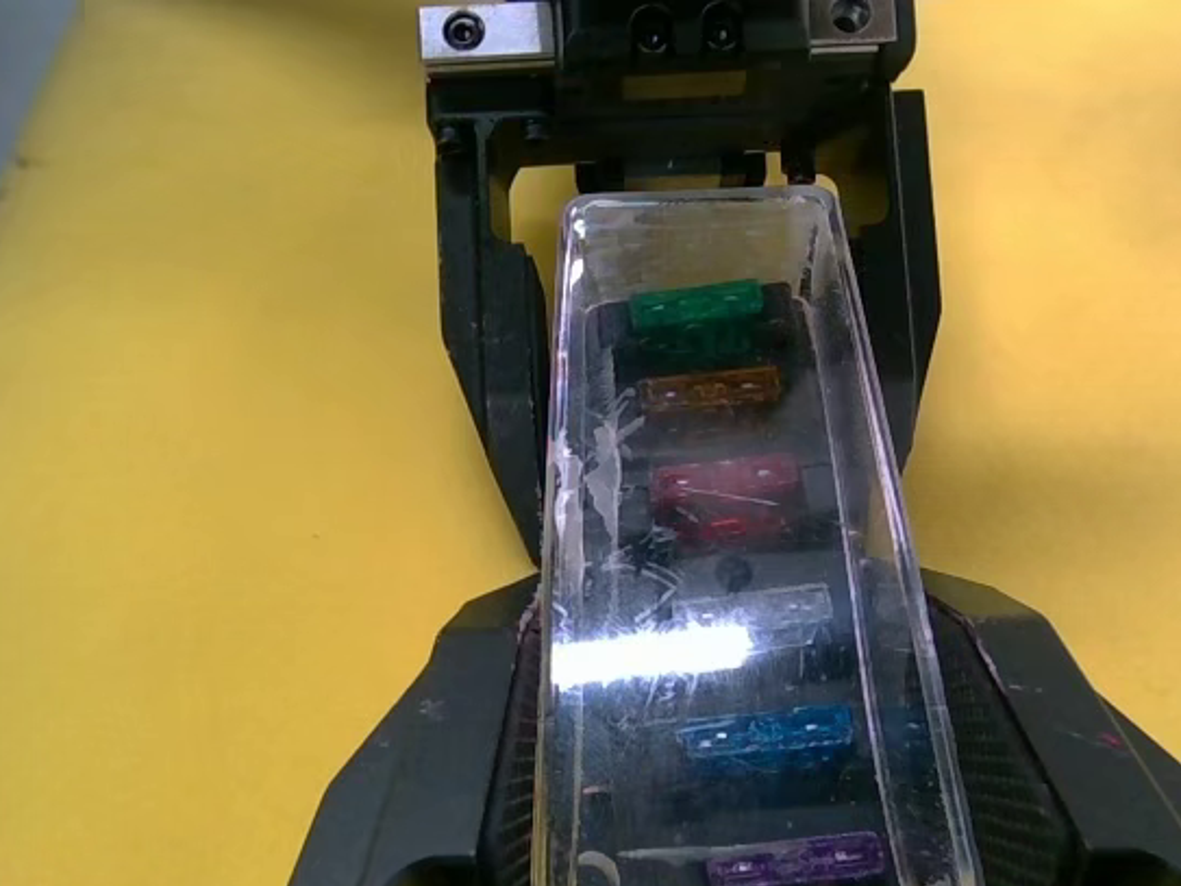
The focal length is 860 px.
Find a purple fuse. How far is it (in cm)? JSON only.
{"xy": [838, 858], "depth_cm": 7.4}
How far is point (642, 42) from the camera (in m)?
0.116
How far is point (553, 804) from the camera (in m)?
0.076
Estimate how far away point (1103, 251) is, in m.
0.174
